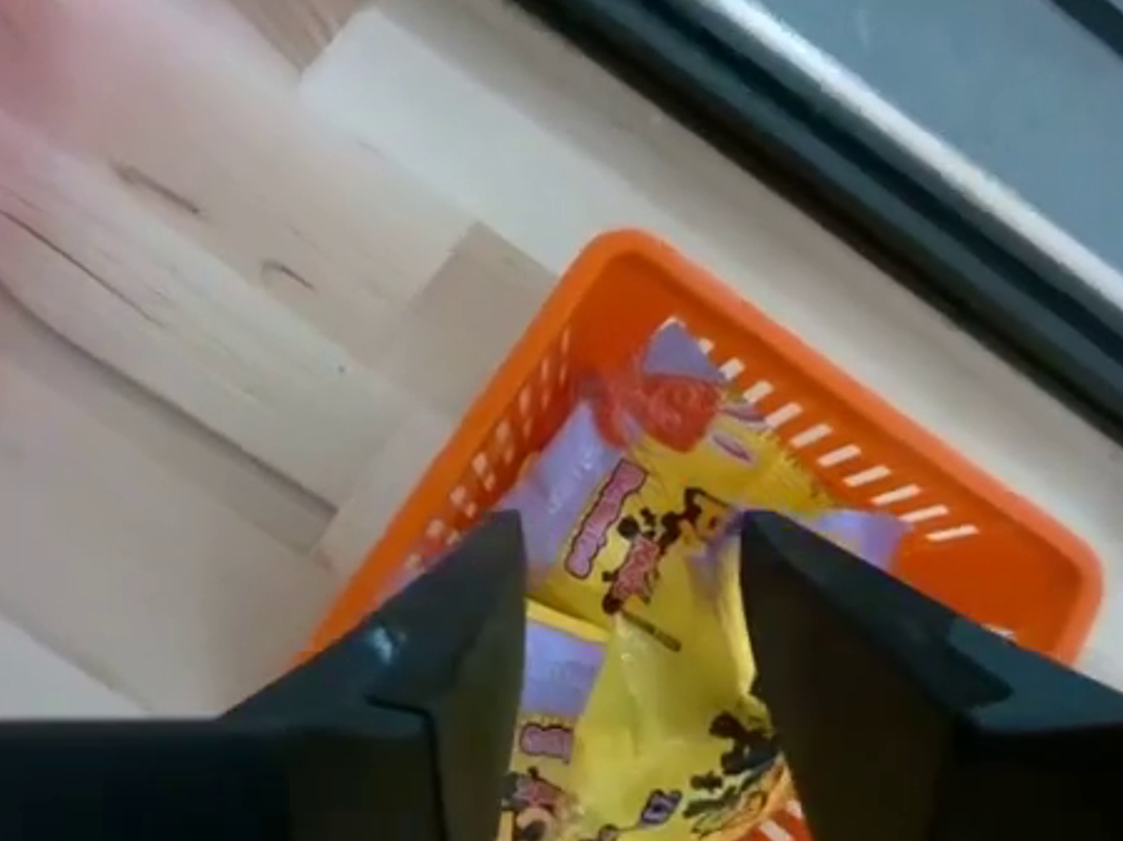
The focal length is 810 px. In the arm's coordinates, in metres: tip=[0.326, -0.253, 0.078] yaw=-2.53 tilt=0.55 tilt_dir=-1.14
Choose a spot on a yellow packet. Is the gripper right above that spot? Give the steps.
Yellow packet: at (642, 595)
Going straight down, the gripper lands at: (610, 557)
Error right in the image: about 0.006 m
Error up in the image: about -0.008 m
Image right, in the arm's axes = (cos(yaw), sin(yaw)) = (cos(-2.53), sin(-2.53)) = (-0.819, -0.574)
Image up, in the arm's axes = (-sin(yaw), cos(yaw)) = (0.574, -0.819)
Move = error right * image right + error up * image up = 0.006 * (-0.819, -0.574) + (-0.008) * (0.574, -0.819) = (-0.010, 0.003) m
Goal = tip + move = (0.326, -0.253) + (-0.010, 0.003) = (0.316, -0.250) m
Length of the move = sqrt((-0.010)^2 + 0.003^2) = 0.010 m
Lined up (within 0.02 m)? 0.010 < 0.02, so yes
